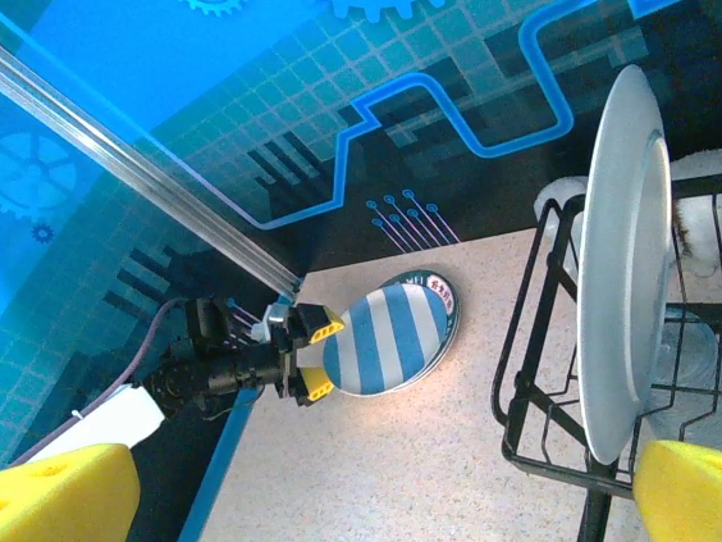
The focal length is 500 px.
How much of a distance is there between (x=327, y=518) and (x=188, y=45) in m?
0.641

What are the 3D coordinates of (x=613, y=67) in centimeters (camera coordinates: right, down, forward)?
(25.3, -20.4, 49.4)

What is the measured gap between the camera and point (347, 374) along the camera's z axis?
0.751 metres

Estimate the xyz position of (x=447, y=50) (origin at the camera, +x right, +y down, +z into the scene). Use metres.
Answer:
(0.093, -0.236, 0.538)

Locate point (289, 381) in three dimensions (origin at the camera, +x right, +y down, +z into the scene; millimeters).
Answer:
(-101, 157, 713)

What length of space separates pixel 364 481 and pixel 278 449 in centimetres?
19.9

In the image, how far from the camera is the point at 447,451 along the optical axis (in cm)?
60.7

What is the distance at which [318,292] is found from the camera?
3.226 feet

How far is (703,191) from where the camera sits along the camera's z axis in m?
0.319

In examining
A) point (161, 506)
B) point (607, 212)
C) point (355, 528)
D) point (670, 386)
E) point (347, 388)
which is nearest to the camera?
point (607, 212)

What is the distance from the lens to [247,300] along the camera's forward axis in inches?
40.62

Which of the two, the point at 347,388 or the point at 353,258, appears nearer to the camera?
the point at 347,388

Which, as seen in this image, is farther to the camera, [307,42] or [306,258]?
[306,258]

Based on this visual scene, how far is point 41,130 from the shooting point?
2.597 feet

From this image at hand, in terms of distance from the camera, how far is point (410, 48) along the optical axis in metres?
0.549

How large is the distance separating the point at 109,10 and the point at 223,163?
257 mm

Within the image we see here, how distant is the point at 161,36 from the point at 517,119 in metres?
0.455

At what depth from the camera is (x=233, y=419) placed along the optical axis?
0.932 metres

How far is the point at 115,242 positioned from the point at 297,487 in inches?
19.66

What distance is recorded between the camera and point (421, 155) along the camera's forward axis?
677mm

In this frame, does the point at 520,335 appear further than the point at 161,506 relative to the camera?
No

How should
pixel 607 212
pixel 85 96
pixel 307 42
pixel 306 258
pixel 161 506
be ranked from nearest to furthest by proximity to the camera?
pixel 607 212 < pixel 307 42 < pixel 85 96 < pixel 161 506 < pixel 306 258

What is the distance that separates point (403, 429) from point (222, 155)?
0.505 meters
